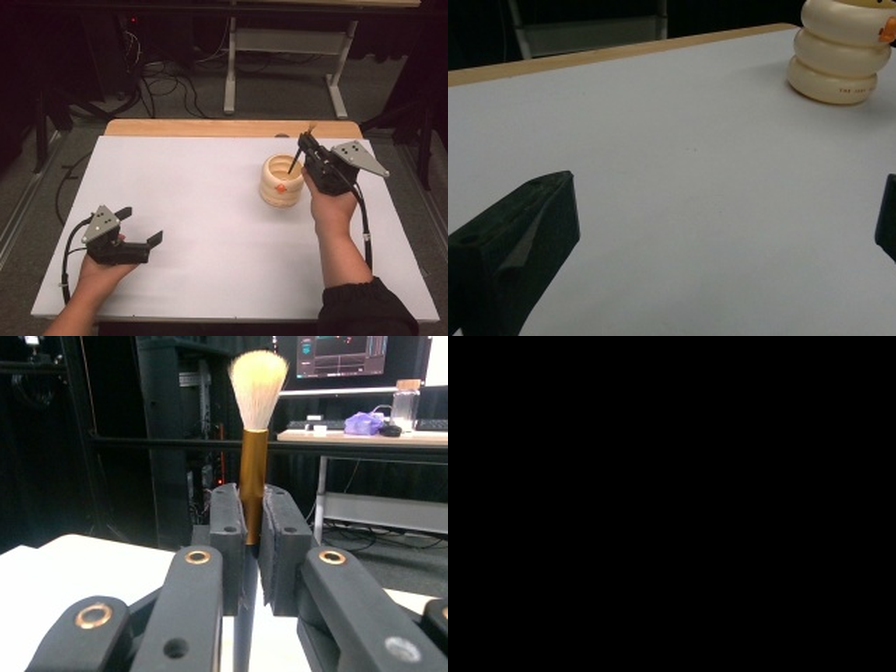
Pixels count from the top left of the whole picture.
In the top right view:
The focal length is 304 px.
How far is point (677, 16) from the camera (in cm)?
174.2
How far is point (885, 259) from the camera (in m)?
0.19
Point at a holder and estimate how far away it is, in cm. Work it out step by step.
Location: (843, 54)
Edges: (796, 36), (889, 59)
Apparent size = √((889 - 796)² + (59 - 36)²) = 96 px
Real size ≈ 9.7 cm
Distance from the camera = focal length × real size / apparent size = 304 × 9.7 / 96 = 30.7 cm
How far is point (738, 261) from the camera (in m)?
0.18
